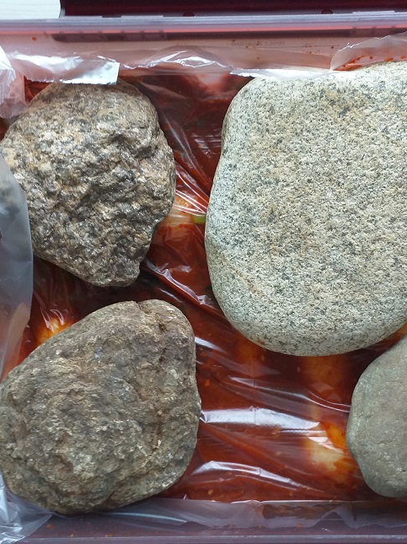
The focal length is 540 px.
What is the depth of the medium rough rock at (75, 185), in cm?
34.6
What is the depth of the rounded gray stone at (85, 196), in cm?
34.6
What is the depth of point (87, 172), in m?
0.32
